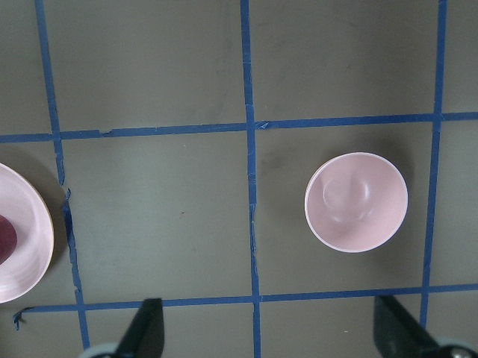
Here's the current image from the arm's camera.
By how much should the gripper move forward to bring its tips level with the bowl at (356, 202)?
293 millimetres.

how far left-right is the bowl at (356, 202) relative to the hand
Right: 136 millimetres.

